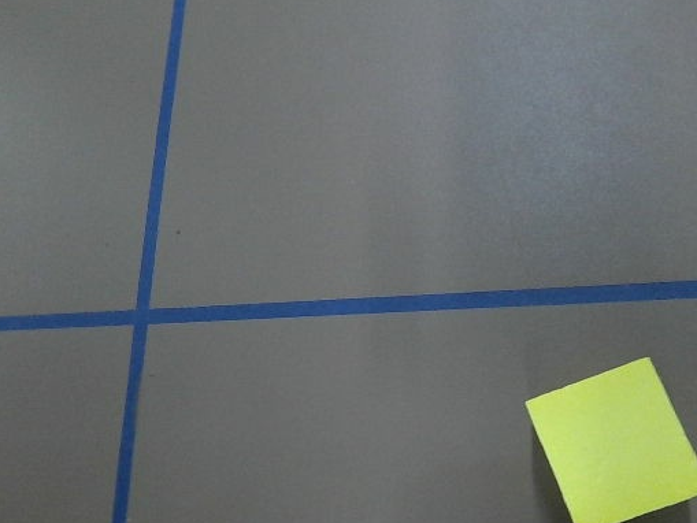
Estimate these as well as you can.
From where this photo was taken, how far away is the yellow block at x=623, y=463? 27.6 centimeters
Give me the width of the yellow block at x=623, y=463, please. 5.8 centimeters
